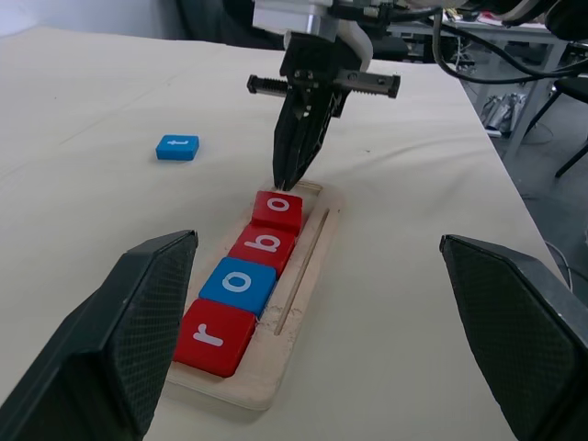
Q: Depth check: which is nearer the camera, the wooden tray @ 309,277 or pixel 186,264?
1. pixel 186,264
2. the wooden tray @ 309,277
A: 1.
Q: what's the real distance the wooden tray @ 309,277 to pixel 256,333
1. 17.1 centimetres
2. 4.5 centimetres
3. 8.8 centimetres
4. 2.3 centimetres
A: 2.
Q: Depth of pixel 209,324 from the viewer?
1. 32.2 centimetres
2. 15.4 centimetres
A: 2.
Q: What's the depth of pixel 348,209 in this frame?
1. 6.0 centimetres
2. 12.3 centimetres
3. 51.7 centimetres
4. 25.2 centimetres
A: 4.
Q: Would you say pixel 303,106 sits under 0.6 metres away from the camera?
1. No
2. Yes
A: 2.
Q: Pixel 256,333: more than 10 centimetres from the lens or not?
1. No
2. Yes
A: 2.
